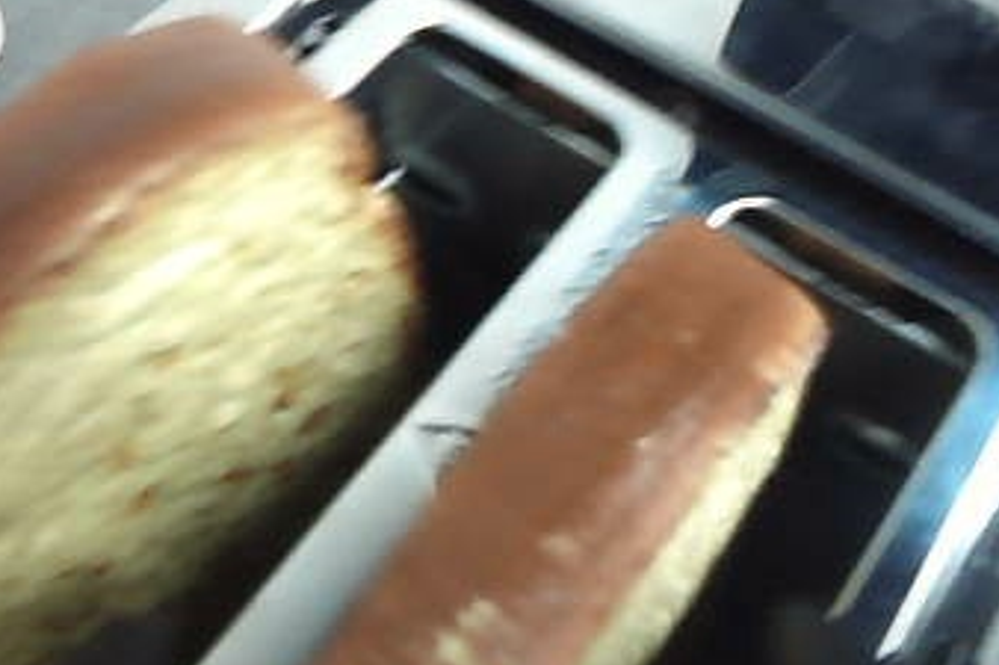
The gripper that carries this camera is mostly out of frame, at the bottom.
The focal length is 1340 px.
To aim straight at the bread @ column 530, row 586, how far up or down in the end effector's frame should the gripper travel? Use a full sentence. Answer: To bring the jaws onto the bread @ column 530, row 586 vertically in the wrist view, the gripper should travel 15mm up.
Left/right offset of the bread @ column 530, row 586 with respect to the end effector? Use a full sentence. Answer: Centering the tool tip on the bread @ column 530, row 586 calls for a sideways translation of 3mm right.
